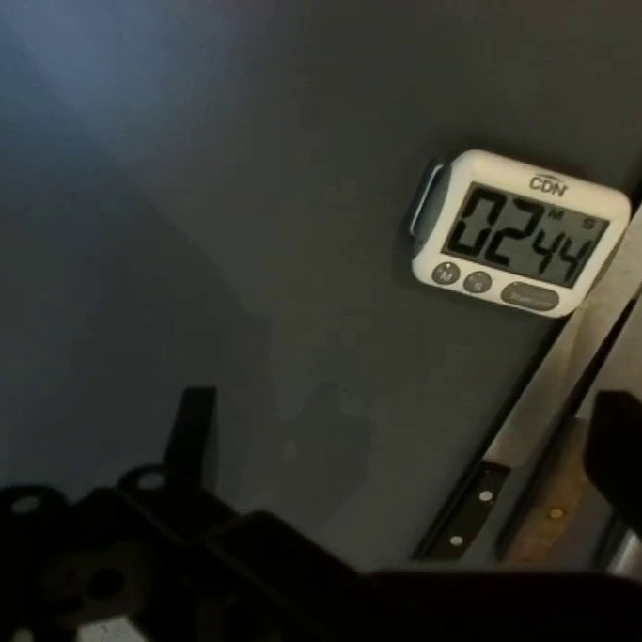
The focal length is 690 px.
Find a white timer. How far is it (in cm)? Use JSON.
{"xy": [514, 227], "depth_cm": 29.4}
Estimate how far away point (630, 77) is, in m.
0.283
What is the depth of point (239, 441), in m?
0.392
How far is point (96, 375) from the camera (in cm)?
37.5
